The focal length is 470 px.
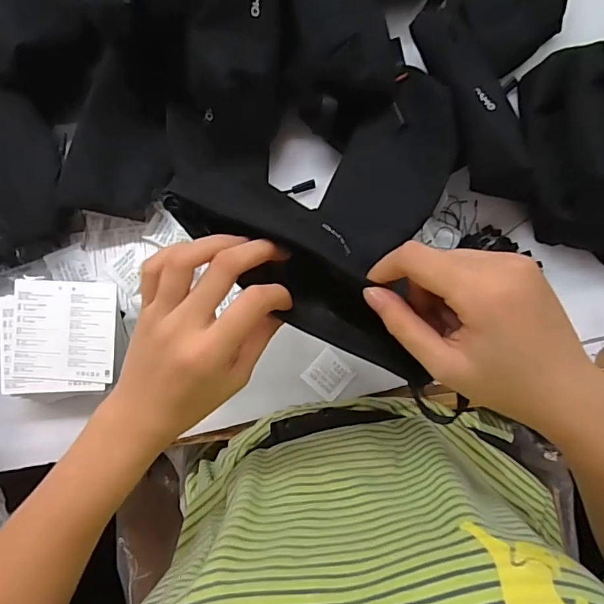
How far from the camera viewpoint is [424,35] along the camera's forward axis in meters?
0.416

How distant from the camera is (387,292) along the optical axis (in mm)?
254

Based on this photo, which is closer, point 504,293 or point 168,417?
point 504,293

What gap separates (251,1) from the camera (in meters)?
0.393

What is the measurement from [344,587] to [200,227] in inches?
8.25

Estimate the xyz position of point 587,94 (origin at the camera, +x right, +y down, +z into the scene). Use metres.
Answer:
(0.250, -0.181, 0.417)

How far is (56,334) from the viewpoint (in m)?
0.431

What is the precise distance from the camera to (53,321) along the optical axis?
0.433 metres

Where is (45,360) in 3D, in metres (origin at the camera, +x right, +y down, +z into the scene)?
(-0.235, 0.055, 0.430)

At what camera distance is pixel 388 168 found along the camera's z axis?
430 mm

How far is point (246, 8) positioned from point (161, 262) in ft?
0.858

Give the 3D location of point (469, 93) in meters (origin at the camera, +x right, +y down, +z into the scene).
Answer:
(0.141, -0.174, 0.400)

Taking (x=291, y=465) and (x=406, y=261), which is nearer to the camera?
(x=406, y=261)

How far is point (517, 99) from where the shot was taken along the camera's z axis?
1.515 ft

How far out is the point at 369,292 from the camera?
260 mm

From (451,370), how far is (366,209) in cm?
23.1

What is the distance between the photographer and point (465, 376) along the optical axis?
234 mm

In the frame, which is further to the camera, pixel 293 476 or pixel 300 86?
pixel 300 86

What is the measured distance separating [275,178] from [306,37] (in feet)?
0.409

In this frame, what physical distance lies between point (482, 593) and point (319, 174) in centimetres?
37.8

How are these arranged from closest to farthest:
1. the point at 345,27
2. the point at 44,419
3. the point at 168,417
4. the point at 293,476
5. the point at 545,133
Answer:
the point at 168,417
the point at 293,476
the point at 345,27
the point at 545,133
the point at 44,419

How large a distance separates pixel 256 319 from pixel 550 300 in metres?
0.147

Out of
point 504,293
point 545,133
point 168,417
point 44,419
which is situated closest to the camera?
point 504,293
